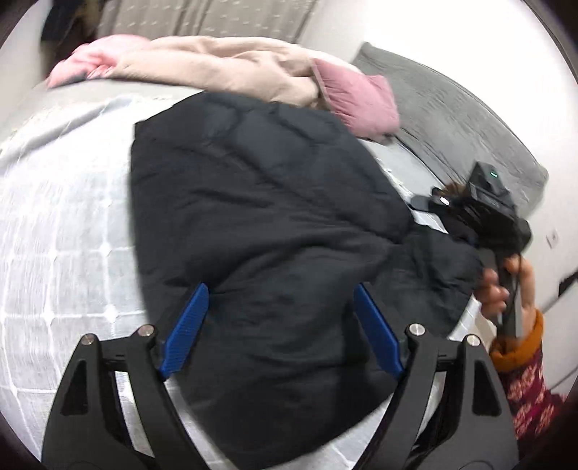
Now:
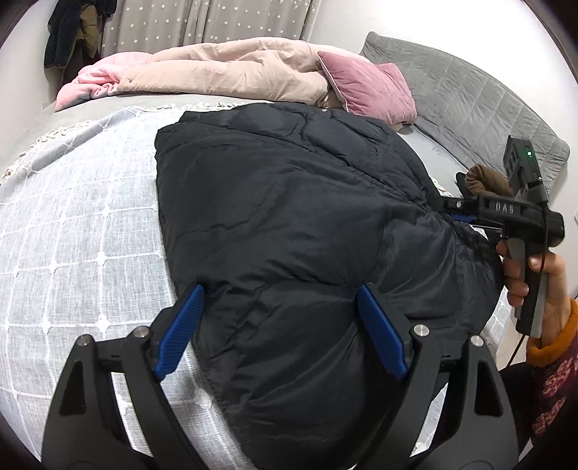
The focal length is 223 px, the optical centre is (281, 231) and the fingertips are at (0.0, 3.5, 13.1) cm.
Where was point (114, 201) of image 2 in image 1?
[116, 191]
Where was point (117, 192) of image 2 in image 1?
[119, 182]
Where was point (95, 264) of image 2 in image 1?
[99, 255]
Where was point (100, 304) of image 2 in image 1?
[107, 294]
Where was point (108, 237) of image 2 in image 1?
[111, 228]
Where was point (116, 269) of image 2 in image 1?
[122, 260]
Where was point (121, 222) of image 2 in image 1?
[124, 214]
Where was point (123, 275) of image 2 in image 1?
[129, 266]
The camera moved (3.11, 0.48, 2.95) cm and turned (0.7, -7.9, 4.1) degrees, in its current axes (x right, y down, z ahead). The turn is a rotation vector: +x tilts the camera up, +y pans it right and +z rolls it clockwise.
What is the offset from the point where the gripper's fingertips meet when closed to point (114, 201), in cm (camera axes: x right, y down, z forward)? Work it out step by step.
Match in image 1: (116, 191)
Lens distortion: too large to triangulate
Estimated depth ≈ 22.9 cm
Right of the camera ≈ -21.9 cm
Down from the camera ≈ -3.9 cm
Offset = (right, down, depth) - fingertips = (-21.9, -3.9, 22.9) - (0.0, 3.5, 13.1) = (-21.9, -7.4, 9.8) cm
Would closing now pinch that exact spot? no
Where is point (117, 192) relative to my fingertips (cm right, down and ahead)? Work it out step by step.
Match in image 1: (119, 182)
Lens distortion: noticeable, but triangulation still works here
Without the rotation = (119, 182) rotated by (-0.7, 7.9, -4.1) degrees = (160, 198)
Disparity in x = 160 - 117 = 43 px
Pixels from centre = 160 - 281 = -121 px
Depth = (focal length × move right - pixels from centre × move ahead) / disparity = (223 × 3.11 - (-121) × 2.95) / 43 = (693.53 - (-356.95)) / 43 = 1050.48 / 43 = 24.4 cm
Right of the camera ≈ -22.7 cm
Down from the camera ≈ -5.4 cm
Offset = (right, down, depth) - fingertips = (-22.7, -5.4, 24.4) - (0.0, 3.5, 13.1) = (-22.7, -8.9, 11.3) cm
Would closing now pinch that exact spot? no
